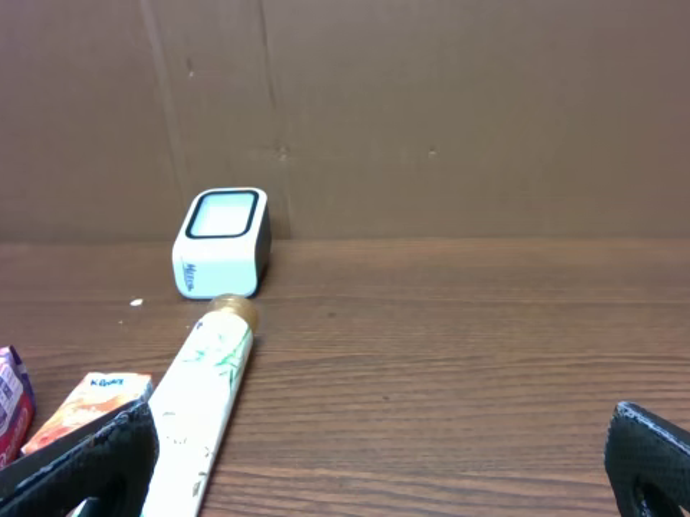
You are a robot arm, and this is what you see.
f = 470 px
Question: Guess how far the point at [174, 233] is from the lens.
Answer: The scene depth at the point at [174, 233] is 698 millimetres.

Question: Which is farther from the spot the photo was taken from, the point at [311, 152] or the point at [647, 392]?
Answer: Of the point at [311, 152] and the point at [647, 392], the one farther from the camera is the point at [311, 152].

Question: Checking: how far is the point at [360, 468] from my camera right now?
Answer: The depth of the point at [360, 468] is 305 millimetres.

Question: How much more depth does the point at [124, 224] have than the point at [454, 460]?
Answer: The point at [124, 224] is farther from the camera than the point at [454, 460] by 401 millimetres.

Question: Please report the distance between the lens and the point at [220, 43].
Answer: The distance from the camera to the point at [220, 43] is 568 millimetres.

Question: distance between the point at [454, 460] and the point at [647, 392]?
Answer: The real-world distance between the point at [454, 460] and the point at [647, 392] is approximately 165 millimetres.

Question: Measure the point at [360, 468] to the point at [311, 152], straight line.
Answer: The 3D distance between the point at [360, 468] and the point at [311, 152] comes to 415 millimetres.

